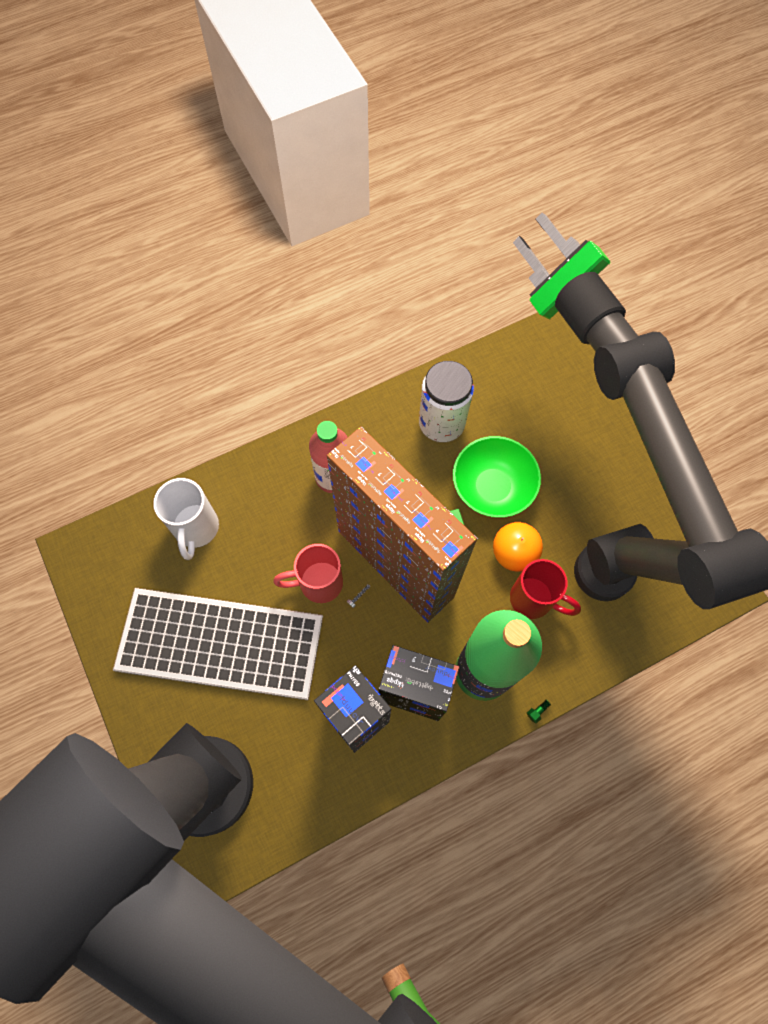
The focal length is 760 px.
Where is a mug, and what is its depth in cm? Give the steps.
Position in the image: (542, 588)
Edge pixels: (511, 591), (566, 586)
Apparent size = √((566 − 511)² + (591 − 586)²) = 55 px
True size ≈ 8.1 cm
Distance = focal length × true size / apparent size = 760 × 8.1 / 55 = 111.9 cm
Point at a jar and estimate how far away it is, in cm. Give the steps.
Position in the image: (445, 401)
Edge pixels: (421, 396), (469, 406)
Apparent size = √((469 − 421)² + (406 − 396)²) = 49 px
True size ≈ 7.7 cm
Distance = focal length × true size / apparent size = 760 × 7.7 / 49 = 119.4 cm
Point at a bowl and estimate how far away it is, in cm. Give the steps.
Position in the image: (497, 476)
Edge pixels: (458, 457), (535, 496)
Apparent size = √((535 − 458)² + (496 − 457)²) = 86 px
True size ≈ 14.2 cm
Distance = focal length × true size / apparent size = 760 × 14.2 / 86 = 125.5 cm
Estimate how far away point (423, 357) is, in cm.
220.6
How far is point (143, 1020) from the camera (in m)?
1.640
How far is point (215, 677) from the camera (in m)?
1.153
